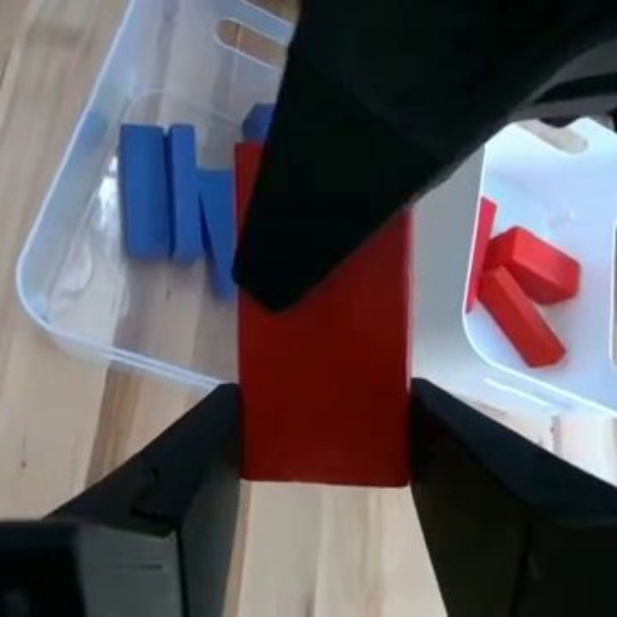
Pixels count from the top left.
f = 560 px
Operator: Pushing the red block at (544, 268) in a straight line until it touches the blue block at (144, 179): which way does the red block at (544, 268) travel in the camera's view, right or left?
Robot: left
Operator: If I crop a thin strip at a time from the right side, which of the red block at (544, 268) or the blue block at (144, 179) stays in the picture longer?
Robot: the blue block
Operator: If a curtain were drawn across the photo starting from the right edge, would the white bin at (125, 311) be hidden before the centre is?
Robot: no
